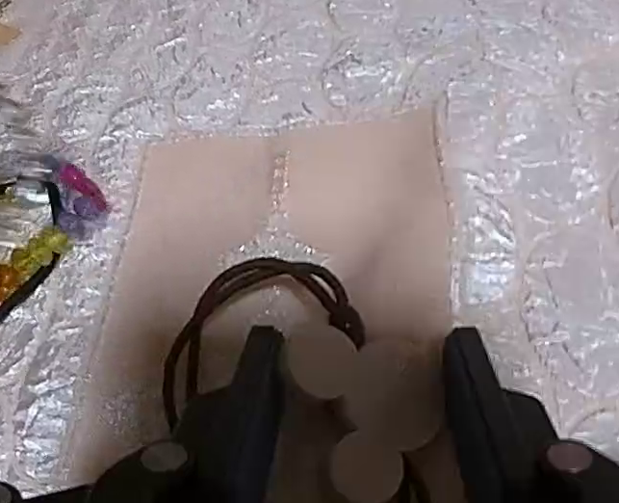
### Is the separation between the spot at pixel (207, 28) and the camera under 6in? Yes or no?
no

### Find the distance between the spot at pixel (242, 168) and the camera. Tell me briefly.
About 6.9in.

### How far off is the spot at pixel (146, 57) from whoever took this picture? Tell me briefly.
9.0in, roughly.

### how far is it the spot at pixel (184, 474) to the spot at pixel (207, 28)
Answer in a sentence.
They're about 7.8in apart.

### Are the camera and the spot at pixel (88, 419) separated by more than 2.8in? Yes or no?
yes

### Which is farther away in this picture, the spot at pixel (184, 474) or the spot at pixel (281, 469)? Answer in a sentence.
The spot at pixel (281, 469) sits farther back.

